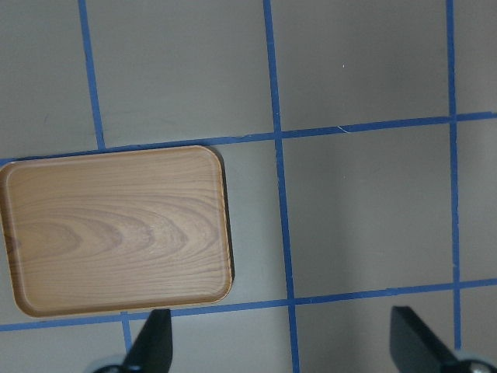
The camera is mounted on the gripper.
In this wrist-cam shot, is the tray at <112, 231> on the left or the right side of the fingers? left
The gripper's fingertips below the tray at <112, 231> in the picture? yes
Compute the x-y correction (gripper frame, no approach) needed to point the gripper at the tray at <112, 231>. left by 0.210 m, down by 0.043 m
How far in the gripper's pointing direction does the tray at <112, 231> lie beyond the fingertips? ~0.345 m
